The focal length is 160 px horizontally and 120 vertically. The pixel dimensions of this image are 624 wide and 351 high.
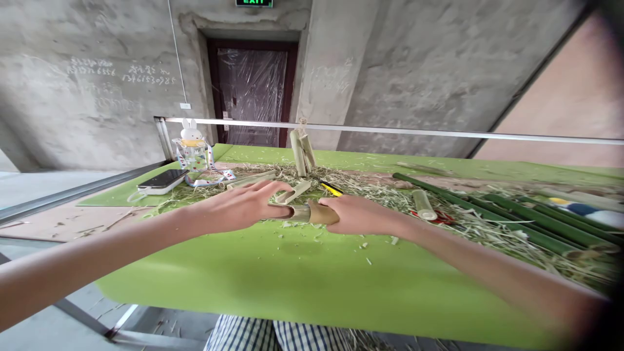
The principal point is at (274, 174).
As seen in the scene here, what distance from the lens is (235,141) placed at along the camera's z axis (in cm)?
229.0

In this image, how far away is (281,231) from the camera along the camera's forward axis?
0.32 m

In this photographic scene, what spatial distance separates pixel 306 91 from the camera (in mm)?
1572

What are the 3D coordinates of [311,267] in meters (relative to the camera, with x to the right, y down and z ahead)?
(0.059, 0.196, 0.246)

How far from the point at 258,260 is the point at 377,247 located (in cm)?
22.1

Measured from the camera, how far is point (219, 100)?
1.95 meters

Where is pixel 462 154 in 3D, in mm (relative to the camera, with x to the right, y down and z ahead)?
(3581, -508, 2948)

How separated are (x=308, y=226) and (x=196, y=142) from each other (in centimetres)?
54.7

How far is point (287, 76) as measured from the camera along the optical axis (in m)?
1.78

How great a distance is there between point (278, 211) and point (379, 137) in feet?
9.34

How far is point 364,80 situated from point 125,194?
2652 mm

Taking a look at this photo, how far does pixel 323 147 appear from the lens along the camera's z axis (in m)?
1.82

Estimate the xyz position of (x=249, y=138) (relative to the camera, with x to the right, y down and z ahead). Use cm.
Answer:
(-36.1, -69.2, 223.3)

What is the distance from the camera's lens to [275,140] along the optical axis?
2.22m

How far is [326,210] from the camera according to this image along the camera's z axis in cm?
24.8

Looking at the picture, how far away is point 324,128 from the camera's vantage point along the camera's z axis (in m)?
0.68
